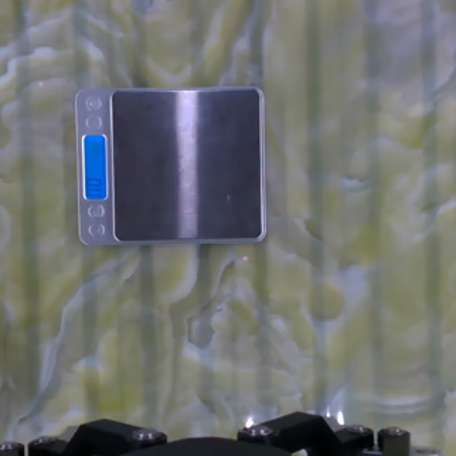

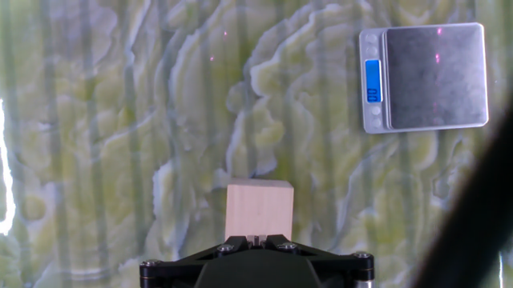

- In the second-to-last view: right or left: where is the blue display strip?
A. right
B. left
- B
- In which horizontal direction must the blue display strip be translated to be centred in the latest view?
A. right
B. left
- B
